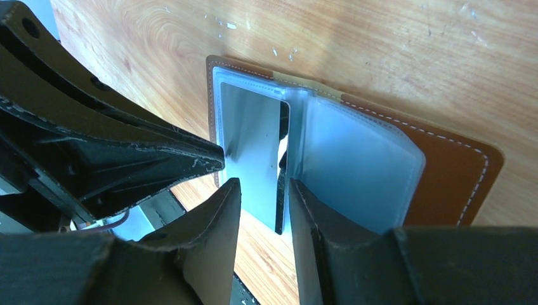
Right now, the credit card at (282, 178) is 16 mm from the gripper tips.
